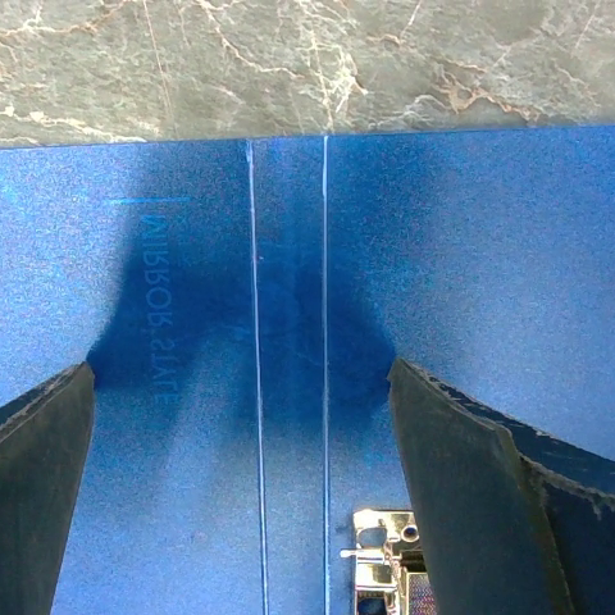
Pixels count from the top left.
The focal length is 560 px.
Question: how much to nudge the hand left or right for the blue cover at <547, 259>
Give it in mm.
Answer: Right 77 millimeters

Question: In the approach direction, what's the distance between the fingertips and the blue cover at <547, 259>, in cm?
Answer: Approximately 1.7 centimeters

